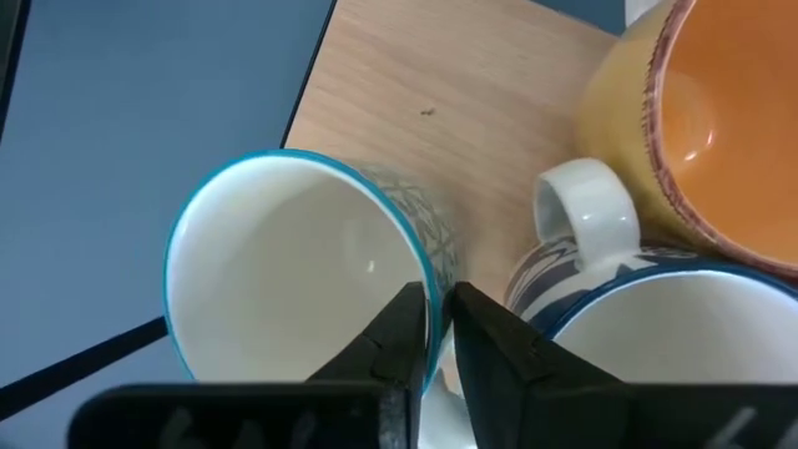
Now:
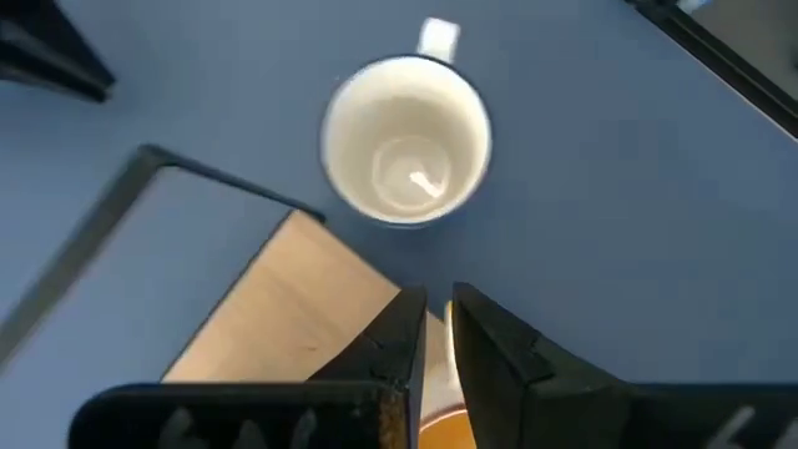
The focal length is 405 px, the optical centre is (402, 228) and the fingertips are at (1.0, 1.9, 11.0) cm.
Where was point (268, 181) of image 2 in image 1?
out of view
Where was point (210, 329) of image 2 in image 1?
[299, 121]
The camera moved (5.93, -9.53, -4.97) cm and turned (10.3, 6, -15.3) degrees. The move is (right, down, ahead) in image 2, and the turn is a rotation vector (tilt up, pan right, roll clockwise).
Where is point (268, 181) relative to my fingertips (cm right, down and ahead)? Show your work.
Match in image 1: out of view, so can't triangulate
Depth: about 30.3 cm
Right of the camera = (x - centre x) * depth / focal length = (268 - 402) * 30.3 / 405 = -10.0 cm
Down from the camera = (y - centre y) * depth / focal length = (181 - 228) * 30.3 / 405 = -3.5 cm
From the fingertips = (right, down, depth) - fingertips = (-10.0, -3.5, 30.3) - (1.0, 1.9, 11.0) = (-11.0, -5.4, 19.3) cm
Between the fingers? no
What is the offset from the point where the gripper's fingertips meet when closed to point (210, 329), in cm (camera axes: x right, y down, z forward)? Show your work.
Match in image 1: (299, 121)
Lens distortion: small
Without the rotation = (299, 121) rotated by (-10.3, -6, 15.3) degrees = (280, 165)
Disparity in y = 165 - 329 = -164 px
Pixels from centre = 165 - 228 = -63 px
Depth = (focal length * move down - pixels from centre * move ahead) / disparity = (405 * (-9.53) - (-63) * (-4.97)) / (-164) = (-3859.65 - 313.11) / (-164) = -4172.76 / (-164) = 25.4 cm
Right of the camera: about -12.2 cm
Down from the camera: about 6.4 cm
From the fingertips = (right, down, depth) - fingertips = (-12.2, 6.4, 25.4) - (1.0, 1.9, 11.0) = (-13.2, 4.5, 14.4) cm
Between the fingers? no
